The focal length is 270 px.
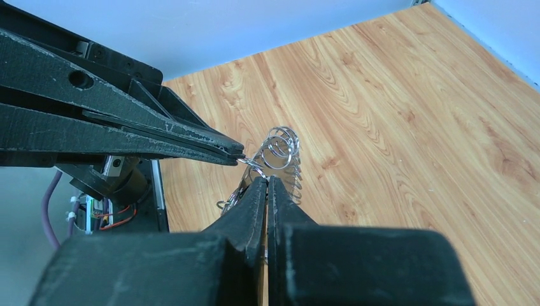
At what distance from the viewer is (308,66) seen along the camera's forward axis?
592 millimetres

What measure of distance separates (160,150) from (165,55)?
56.4cm

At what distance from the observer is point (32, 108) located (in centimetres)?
11.8

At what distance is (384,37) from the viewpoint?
0.620 metres

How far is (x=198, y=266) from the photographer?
3.2 cm

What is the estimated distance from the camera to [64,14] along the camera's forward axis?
1.618 feet

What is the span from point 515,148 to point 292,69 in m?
0.422

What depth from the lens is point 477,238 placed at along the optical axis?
0.384m

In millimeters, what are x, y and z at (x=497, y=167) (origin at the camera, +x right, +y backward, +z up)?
(371, -436, -26)

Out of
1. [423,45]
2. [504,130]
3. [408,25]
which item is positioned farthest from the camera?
[408,25]

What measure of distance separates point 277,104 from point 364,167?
20.5 cm

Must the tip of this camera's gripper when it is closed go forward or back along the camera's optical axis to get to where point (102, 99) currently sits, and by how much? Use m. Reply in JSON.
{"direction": "back", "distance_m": 0.025}

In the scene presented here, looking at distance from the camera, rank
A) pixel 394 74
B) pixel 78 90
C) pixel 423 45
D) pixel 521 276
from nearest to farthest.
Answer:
pixel 78 90, pixel 521 276, pixel 394 74, pixel 423 45

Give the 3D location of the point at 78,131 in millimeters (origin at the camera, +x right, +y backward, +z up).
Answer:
(-86, -123, 9)

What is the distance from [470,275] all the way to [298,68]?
463 millimetres

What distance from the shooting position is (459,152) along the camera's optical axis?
17.95 inches

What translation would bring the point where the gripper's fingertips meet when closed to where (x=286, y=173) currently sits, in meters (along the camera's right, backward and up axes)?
(0.017, -0.006, 0.005)

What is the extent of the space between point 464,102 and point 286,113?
0.335m

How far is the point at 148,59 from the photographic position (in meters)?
0.618

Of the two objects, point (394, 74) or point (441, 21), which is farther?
point (441, 21)

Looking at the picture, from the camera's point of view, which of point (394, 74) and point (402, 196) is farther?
point (394, 74)

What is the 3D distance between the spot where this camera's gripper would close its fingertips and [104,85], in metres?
0.088

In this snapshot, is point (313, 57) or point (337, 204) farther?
point (313, 57)

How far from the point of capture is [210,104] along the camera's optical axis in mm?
560

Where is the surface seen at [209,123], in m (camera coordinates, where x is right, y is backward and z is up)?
(-0.112, -0.536, 0.055)

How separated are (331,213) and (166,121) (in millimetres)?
343

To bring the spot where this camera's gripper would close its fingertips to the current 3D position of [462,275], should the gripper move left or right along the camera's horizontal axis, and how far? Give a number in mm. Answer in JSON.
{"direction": "right", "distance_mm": 29}
